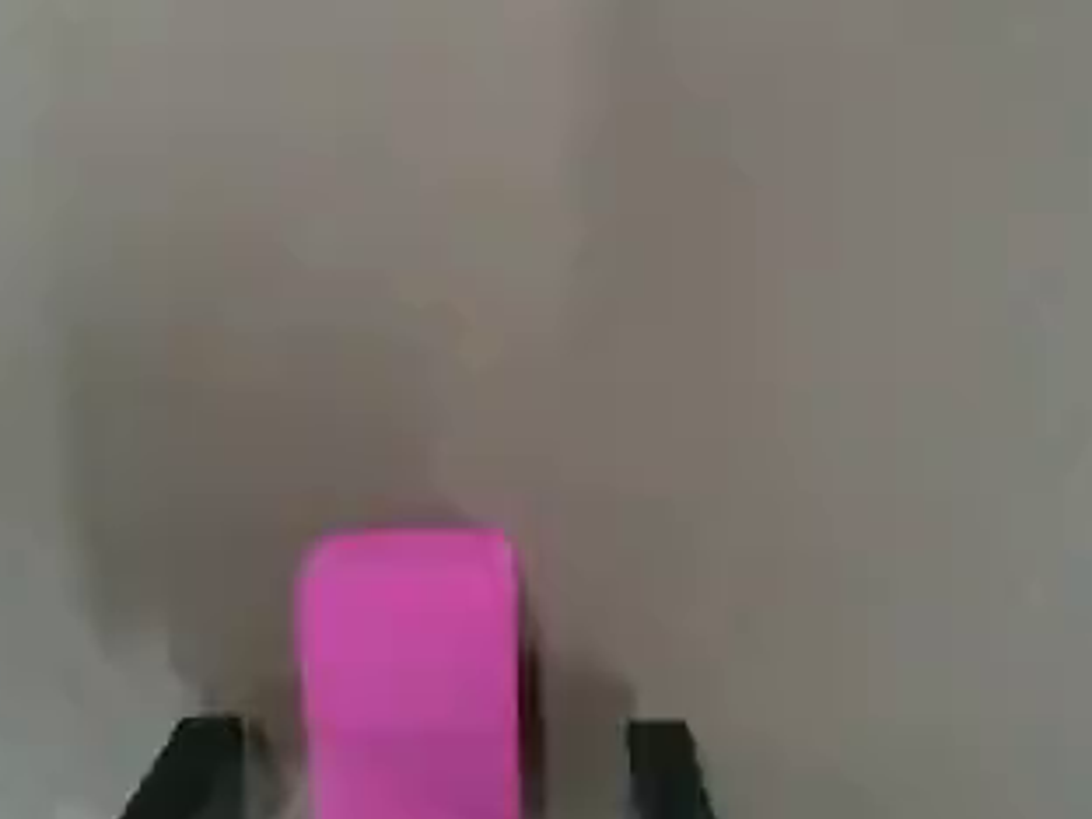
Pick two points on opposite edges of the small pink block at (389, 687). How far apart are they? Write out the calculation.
Actual span ≈ 2.3 cm
Endpoints: (302, 687), (516, 687)
Span in pixels = 516 - 302 = 214 px
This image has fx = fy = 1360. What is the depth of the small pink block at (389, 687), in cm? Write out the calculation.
Distance from the camera = focal length · actual span / span in pixels = 1360 · 2.3 / 214 = 14.6 cm
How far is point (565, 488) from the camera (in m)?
0.156
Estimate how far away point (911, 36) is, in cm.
14.6
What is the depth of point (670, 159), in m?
0.149
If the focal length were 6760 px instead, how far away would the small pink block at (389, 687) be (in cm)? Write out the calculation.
Distance from the camera = focal length · actual span / span in pixels = 6760 · 2.3 / 214 = 72.7 cm
